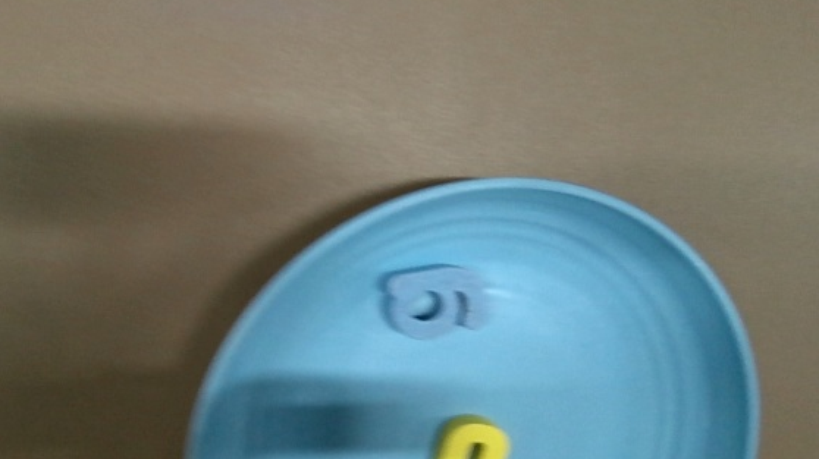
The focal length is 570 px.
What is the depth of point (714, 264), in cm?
21.4
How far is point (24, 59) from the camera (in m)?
0.166
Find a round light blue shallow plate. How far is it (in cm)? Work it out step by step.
Location: (608, 358)
Opposite edges: (188, 449), (750, 350)
Apparent size = sqrt((750 - 188)^2 + (449 - 350)^2) = 571 px
Actual size ≈ 18.9 cm
Depth = focal length * actual size / apparent size = 570 * 18.9 / 571 = 18.9 cm
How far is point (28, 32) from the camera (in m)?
0.165
